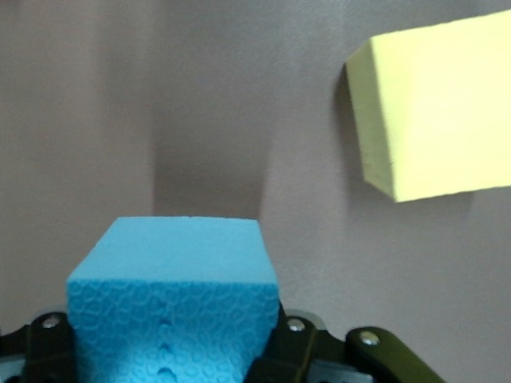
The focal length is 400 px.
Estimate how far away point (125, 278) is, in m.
0.107
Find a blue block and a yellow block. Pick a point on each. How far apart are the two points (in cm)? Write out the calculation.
Blue block: at (172, 298), depth ≈ 10.6 cm
Yellow block: at (442, 91), depth ≈ 14.5 cm
Offset in the image plane ≈ 11.4 cm
Depth offset = 14.5 - 10.6 = 3.9 cm
Straight-line distance = sqrt(offset in the image plane^2 + depth offset^2) = sqrt(11.4^2 + 3.9^2) = 12.0 cm
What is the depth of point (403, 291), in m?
0.213
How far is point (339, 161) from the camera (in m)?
0.212
